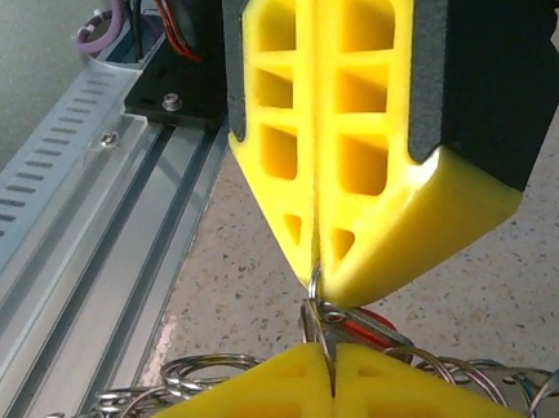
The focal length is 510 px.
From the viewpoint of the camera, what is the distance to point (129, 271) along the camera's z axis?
0.284m

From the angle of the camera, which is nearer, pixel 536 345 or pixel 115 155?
pixel 536 345

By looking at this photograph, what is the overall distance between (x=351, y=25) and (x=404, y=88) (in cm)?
1.7

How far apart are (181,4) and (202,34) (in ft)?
0.087

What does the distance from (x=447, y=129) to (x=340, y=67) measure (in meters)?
0.023

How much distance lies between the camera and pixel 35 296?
27.4cm

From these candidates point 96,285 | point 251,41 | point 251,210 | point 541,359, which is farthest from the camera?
point 251,210

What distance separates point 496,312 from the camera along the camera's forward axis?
0.268m

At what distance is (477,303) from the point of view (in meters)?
0.272

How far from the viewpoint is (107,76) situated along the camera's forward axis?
39.6cm

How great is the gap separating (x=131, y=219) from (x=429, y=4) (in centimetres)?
26.4

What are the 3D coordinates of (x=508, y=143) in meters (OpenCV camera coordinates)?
(0.040, -0.011, 0.084)

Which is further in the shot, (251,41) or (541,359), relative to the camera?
(541,359)

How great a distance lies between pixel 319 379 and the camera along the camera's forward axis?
0.251 feet

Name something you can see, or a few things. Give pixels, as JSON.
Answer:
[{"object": "small red-headed key", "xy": [360, 328]}]

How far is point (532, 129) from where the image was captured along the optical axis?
0.091 metres

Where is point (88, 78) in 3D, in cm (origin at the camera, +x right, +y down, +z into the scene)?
(-14.5, -10.0, 39.4)

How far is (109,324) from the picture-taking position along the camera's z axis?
264 mm
